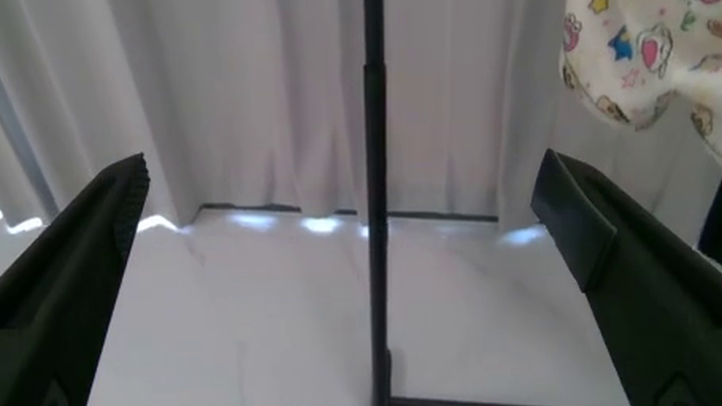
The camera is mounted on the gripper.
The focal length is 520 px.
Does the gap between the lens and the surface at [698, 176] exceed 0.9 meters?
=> yep
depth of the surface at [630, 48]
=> 62.8 centimeters, roughly.
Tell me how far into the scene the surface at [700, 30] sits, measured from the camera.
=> 55.0 centimeters or so.
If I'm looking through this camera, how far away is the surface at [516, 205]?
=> Roughly 148.9 centimeters.
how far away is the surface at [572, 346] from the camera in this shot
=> That's 121.3 centimeters.
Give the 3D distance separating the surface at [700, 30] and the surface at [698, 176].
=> approx 84.5 centimeters
